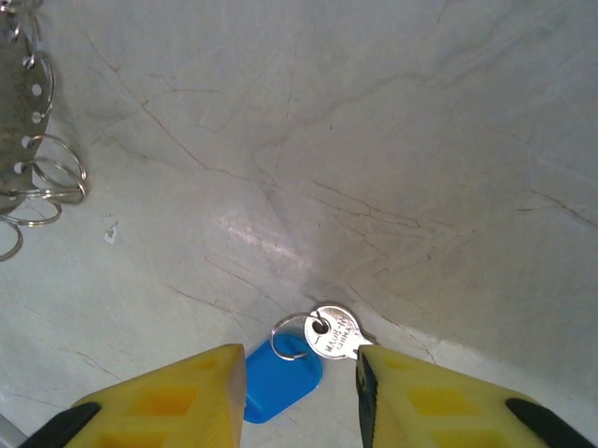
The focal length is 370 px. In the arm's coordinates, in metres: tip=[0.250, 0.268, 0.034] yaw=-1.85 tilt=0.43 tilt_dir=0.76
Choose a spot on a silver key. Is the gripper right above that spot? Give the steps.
Silver key: pixel (332, 333)
Going straight down, the gripper lands at: (327, 321)
Offset right in the picture ≈ 0.002 m
Offset up in the picture ≈ -0.004 m
Picture right, in the arm's axes = (cos(yaw), sin(yaw)) = (cos(-1.85), sin(-1.85)) = (-0.276, -0.961)
Picture up, in the arm's axes = (-sin(yaw), cos(yaw)) = (0.961, -0.276)
Move = offset right * picture right + offset up * picture up = 0.002 * (-0.276, -0.961) + (-0.004) * (0.961, -0.276) = (-0.004, -0.001) m
New position = tip + move = (0.250, 0.268) + (-0.004, -0.001) = (0.246, 0.267) m
Distance to move = sqrt((-0.004)^2 + (-0.001)^2) = 0.004 m
Lined up (within 0.02 m)? 0.004 < 0.02, so yes
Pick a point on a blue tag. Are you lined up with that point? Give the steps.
Blue tag: pixel (280, 387)
Going straight down, the gripper lands at: (327, 321)
Offset right in the picture ≈ -0.016 m
Offset up in the picture ≈ -0.027 m
Picture right, in the arm's axes = (cos(yaw), sin(yaw)) = (cos(-1.85), sin(-1.85)) = (-0.276, -0.961)
Picture up, in the arm's axes = (-sin(yaw), cos(yaw)) = (0.961, -0.276)
Move = offset right * picture right + offset up * picture up = -0.016 * (-0.276, -0.961) + (-0.027) * (0.961, -0.276) = (-0.022, 0.023) m
New position = tip + move = (0.250, 0.268) + (-0.022, 0.023) = (0.228, 0.291) m
Distance to move = sqrt((-0.022)^2 + 0.023^2) = 0.032 m
Lined up (within 0.02 m)? 0.032 >= 0.02, so no
